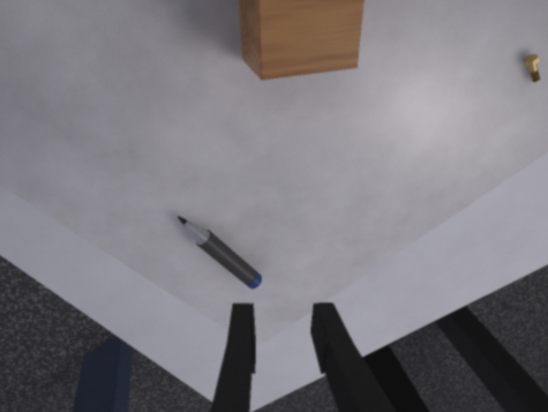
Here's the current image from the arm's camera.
[request] For this image, determine the depth of the bolt at (532, 66). (in inches)
[reply] The camera is separated from the bolt at (532, 66) by 11.0 inches.
[request] So how far away from us is the marker at (223, 254) in this picture, in inches?
[reply] The distance from the camera to the marker at (223, 254) is 11.3 inches.
[request] Camera distance of the cube at (302, 12), in inches?
[reply] The cube at (302, 12) has a depth from the camera of 6.8 inches.
[request] Tell me whether the spot at (53, 84) is closer to the camera than the spot at (486, 383).
[reply] Yes
